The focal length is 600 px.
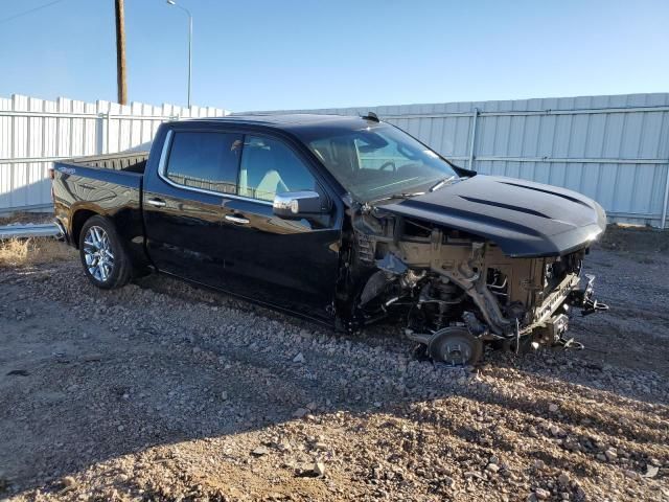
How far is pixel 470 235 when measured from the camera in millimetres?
4086

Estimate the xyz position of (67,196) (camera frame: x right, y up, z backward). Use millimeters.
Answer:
(-3018, 620, -6809)

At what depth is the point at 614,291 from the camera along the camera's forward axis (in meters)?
7.33

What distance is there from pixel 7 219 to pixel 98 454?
12.0m

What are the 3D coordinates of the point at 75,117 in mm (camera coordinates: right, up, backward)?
(-6317, 3254, -14711)

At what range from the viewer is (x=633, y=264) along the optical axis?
9.77 m

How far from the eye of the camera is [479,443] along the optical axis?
11.2 ft

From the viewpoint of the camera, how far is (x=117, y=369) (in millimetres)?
4559

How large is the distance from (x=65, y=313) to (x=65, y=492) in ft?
10.9

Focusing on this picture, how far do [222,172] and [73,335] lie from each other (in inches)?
78.0

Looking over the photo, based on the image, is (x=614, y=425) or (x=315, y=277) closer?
(x=614, y=425)

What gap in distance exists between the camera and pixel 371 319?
4.65 m

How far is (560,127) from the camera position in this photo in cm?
1338

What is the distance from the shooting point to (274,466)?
3.23 m

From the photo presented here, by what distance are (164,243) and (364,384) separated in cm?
260

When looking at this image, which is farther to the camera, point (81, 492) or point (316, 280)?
point (316, 280)

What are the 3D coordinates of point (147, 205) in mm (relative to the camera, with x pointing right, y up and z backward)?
(-1816, 442, -5863)

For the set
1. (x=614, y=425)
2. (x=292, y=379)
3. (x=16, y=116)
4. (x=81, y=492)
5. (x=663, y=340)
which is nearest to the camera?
(x=81, y=492)

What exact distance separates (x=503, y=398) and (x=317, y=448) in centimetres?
133

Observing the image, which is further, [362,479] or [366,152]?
[366,152]

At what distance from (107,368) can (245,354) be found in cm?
105

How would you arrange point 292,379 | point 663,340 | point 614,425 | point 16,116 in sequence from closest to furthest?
point 614,425, point 292,379, point 663,340, point 16,116

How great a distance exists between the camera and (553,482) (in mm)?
3014
